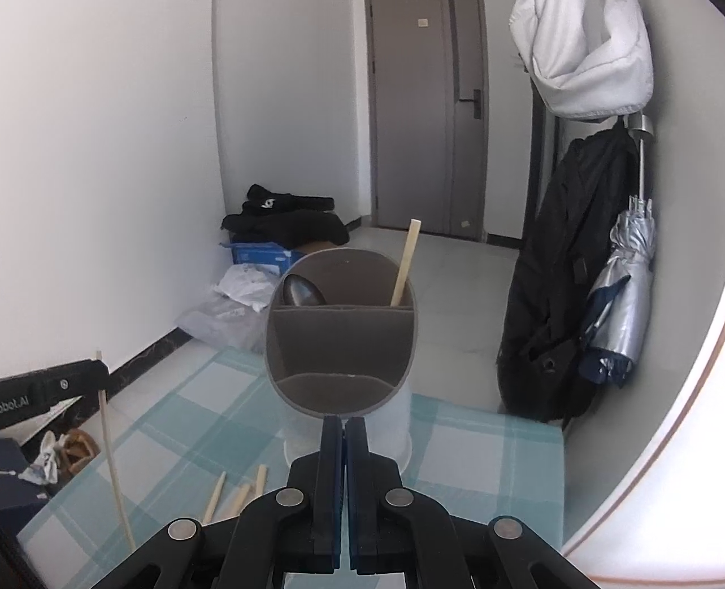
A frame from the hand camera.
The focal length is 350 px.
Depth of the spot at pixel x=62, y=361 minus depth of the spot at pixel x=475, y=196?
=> -60.7 inches.
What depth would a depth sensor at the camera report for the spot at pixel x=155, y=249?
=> 40.8 inches.
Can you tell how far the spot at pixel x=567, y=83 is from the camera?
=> 11.5 inches.
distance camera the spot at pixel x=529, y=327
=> 17.2 inches.
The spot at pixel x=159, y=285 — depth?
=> 42.4 inches.
